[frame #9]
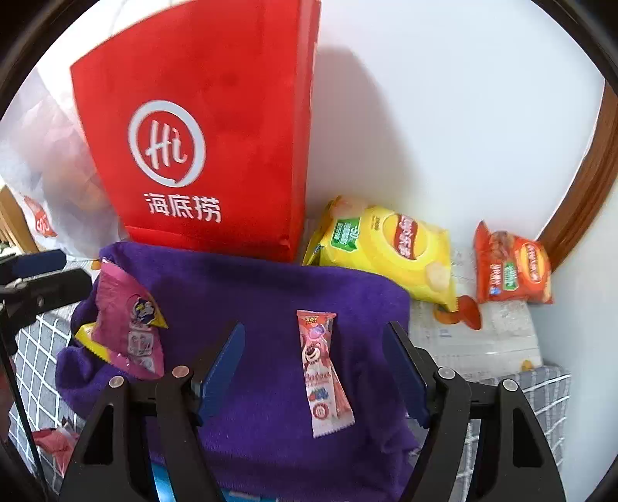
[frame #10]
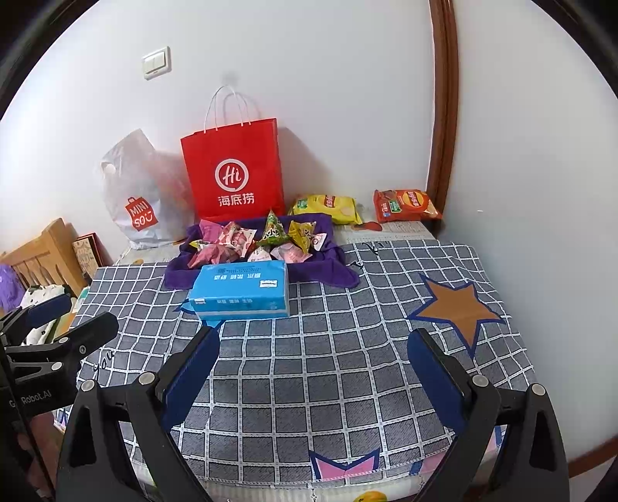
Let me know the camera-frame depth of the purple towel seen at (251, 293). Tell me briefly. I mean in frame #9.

24.1 cm or so.

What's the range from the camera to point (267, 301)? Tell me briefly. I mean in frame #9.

Maybe 23.9 cm.

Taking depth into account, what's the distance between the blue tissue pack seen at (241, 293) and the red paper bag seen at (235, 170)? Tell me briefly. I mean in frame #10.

Straight line: 32.5 cm.

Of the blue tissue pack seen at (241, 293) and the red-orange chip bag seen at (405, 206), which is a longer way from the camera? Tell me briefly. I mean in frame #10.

The red-orange chip bag.

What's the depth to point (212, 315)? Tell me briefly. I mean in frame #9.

Somewhere near 22.2 cm.

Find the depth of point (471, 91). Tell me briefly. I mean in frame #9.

Looks like 17.4 cm.

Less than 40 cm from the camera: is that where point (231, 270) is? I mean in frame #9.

yes

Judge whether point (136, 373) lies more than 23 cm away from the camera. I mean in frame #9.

no

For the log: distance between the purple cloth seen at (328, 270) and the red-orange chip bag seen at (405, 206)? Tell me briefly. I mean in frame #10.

About 35.2 cm, straight-line.

